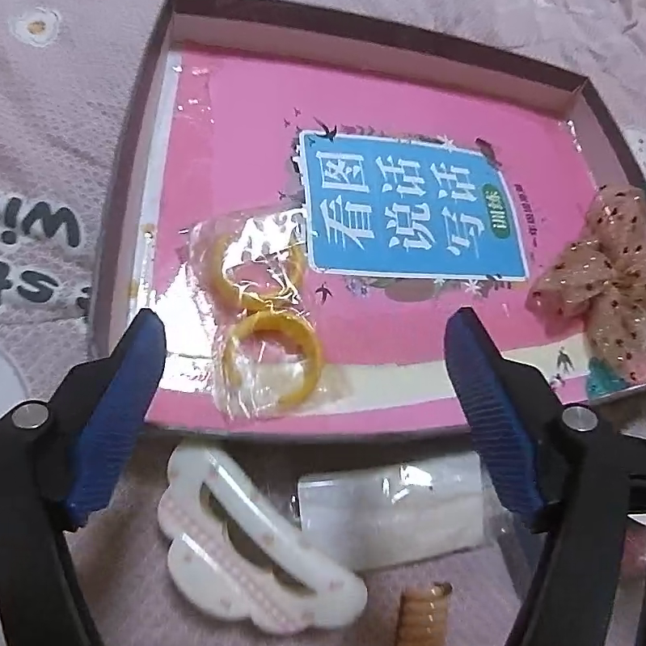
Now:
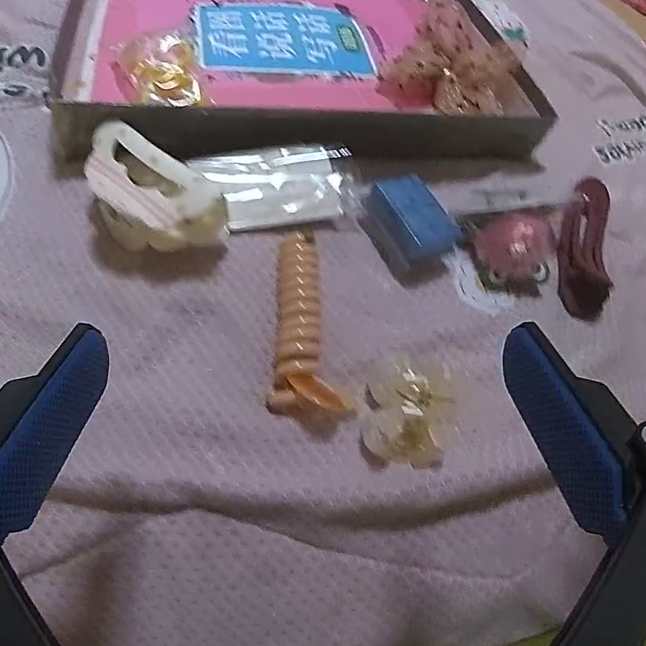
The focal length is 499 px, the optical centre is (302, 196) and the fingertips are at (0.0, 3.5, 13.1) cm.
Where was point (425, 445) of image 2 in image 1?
out of view
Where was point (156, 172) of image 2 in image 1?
[272, 559]
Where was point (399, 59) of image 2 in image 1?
[560, 264]
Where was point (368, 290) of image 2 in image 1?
[489, 616]
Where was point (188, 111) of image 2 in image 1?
[303, 428]
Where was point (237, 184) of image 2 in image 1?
[363, 519]
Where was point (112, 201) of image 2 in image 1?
[213, 601]
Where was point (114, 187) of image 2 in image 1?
[211, 567]
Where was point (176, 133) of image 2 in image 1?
[282, 446]
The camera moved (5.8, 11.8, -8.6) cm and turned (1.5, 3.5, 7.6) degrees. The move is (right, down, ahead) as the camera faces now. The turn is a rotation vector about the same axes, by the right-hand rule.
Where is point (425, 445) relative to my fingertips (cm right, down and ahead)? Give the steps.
Same point in image 1: out of view, so can't triangulate
Depth ≈ 17.2 cm
Right of the camera ≈ 4.8 cm
Down from the camera ≈ 9.7 cm
From the fingertips = (right, down, depth) - fingertips = (4.8, 9.7, 17.2) - (0.0, 3.5, 13.1) = (4.8, 6.2, 4.1) cm
Is that point where the fingertips would close? no
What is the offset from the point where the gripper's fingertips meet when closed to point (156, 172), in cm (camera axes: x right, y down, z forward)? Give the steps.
Same point in image 1: (272, 559)
Lens distortion: too large to triangulate
Depth ≈ 20.0 cm
Right of the camera ≈ -6.1 cm
Down from the camera ≈ -1.0 cm
From the fingertips = (right, down, depth) - fingertips = (-6.1, -1.0, 20.0) - (0.0, 3.5, 13.1) = (-6.1, -4.5, 6.9) cm
Is that point where the fingertips would close? no
